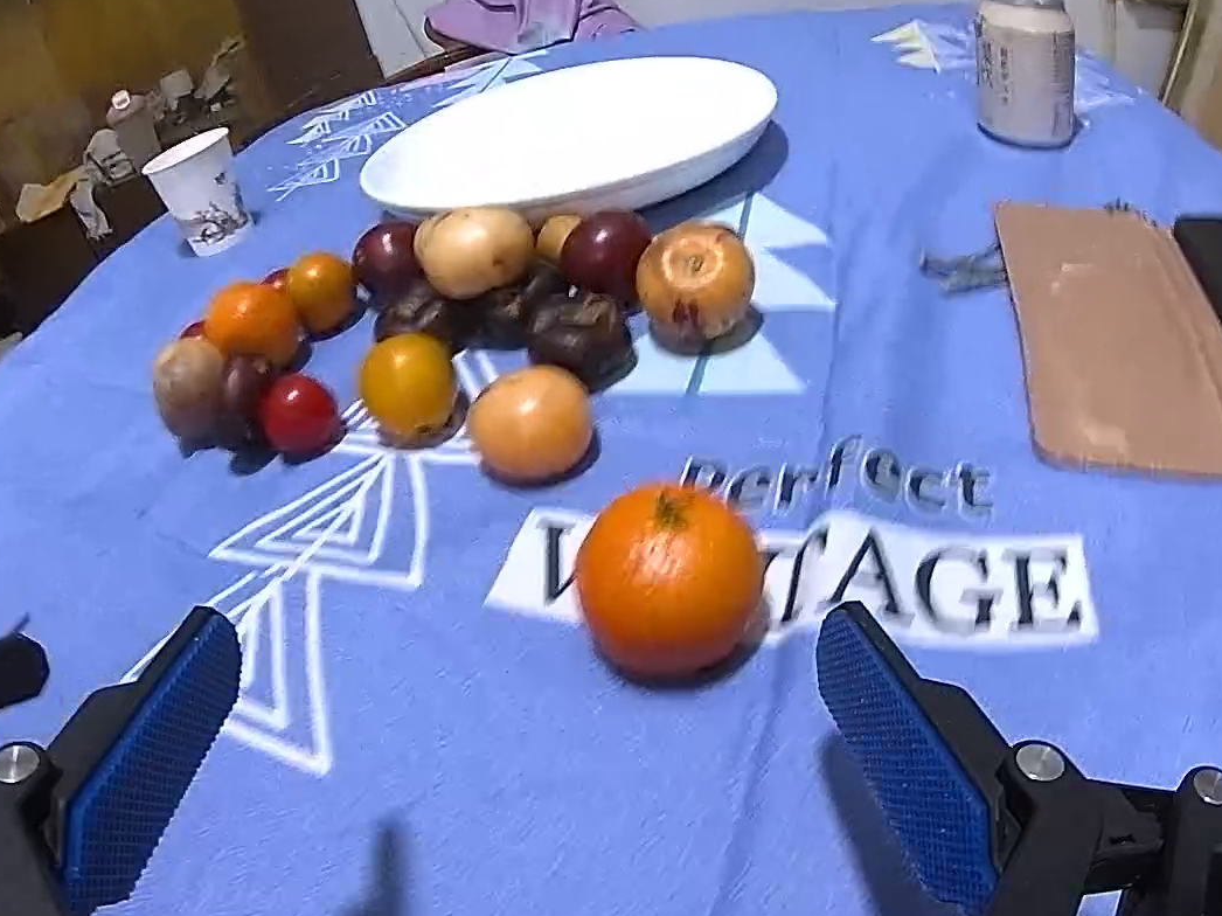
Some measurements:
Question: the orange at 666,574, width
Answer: Approx. 4.3 centimetres.

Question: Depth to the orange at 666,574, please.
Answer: Approx. 15.0 centimetres.

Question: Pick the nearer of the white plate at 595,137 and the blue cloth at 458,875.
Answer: The blue cloth.

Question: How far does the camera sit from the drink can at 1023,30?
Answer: Approx. 28.4 centimetres.

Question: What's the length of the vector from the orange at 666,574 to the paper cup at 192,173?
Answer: Approx. 46.4 centimetres.

